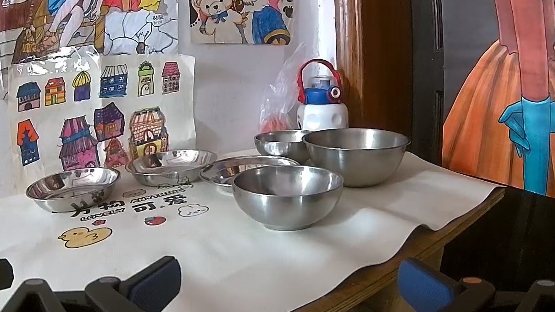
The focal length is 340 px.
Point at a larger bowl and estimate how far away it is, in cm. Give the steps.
Location: (365, 155)
Edge pixels: (310, 157), (402, 157)
Span in the image = 402 − 310 = 92 px
Actual span ≈ 13.9 cm
Distance = focal length × actual span ÷ span in the image = 340 × 13.9 ÷ 92 = 51.4 cm
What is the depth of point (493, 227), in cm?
77.2
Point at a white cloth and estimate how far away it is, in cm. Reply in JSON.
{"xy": [245, 274], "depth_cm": 29.6}
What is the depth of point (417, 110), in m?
0.897
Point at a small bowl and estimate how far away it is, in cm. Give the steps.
Location: (284, 197)
Edge pixels: (235, 197), (340, 197)
Span in the image = 340 − 235 = 105 px
Actual span ≈ 11.4 cm
Distance = focal length × actual span ÷ span in the image = 340 × 11.4 ÷ 105 = 36.9 cm
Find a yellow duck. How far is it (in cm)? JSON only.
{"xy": [151, 0], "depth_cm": 56.2}
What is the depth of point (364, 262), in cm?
30.1
